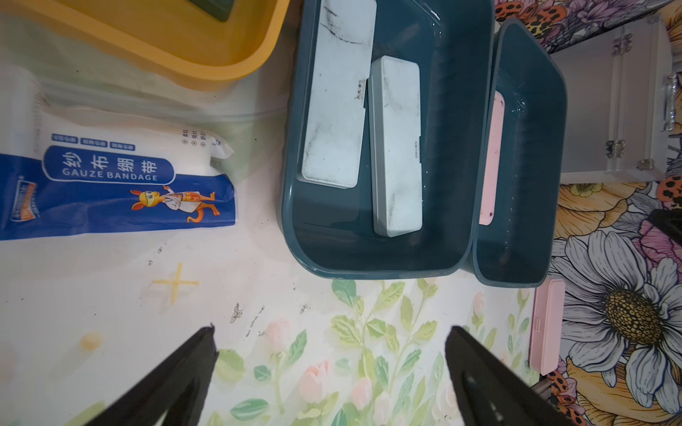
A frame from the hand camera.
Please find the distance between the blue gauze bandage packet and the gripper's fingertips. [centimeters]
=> 17.1
